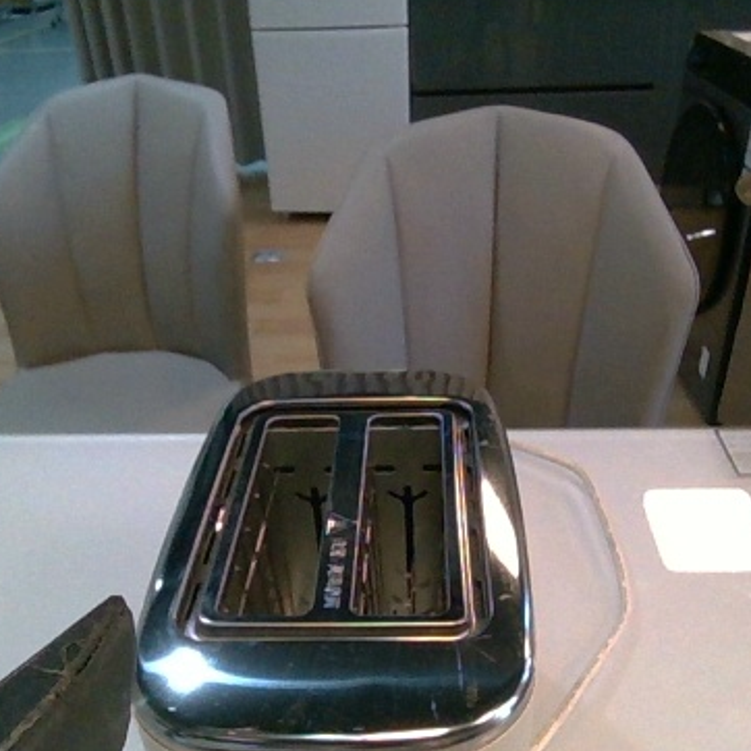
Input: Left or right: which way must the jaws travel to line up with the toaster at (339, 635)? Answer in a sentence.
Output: Relative to my fingers, the toaster at (339, 635) is on my left.
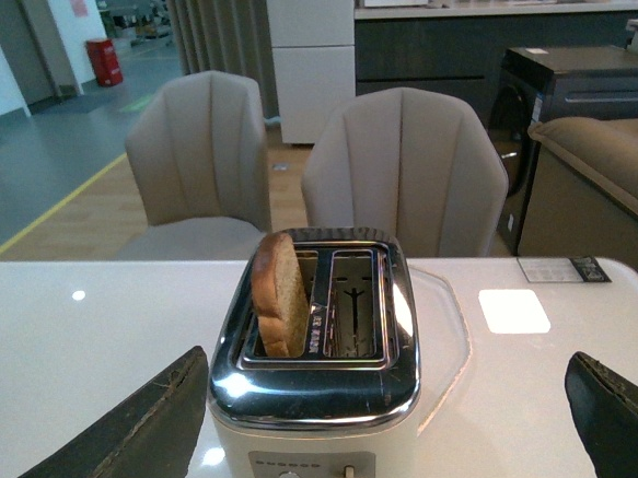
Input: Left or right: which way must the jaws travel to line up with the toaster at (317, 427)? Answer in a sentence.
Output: Relative to my fingers, the toaster at (317, 427) is on my left.
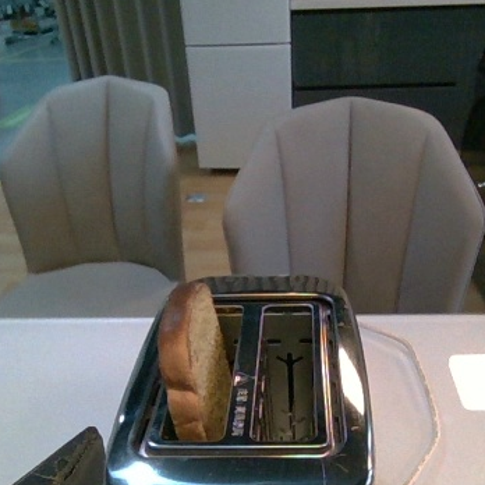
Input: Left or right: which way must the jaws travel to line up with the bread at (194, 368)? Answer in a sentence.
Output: Relative to my fingers, the bread at (194, 368) is on my left.
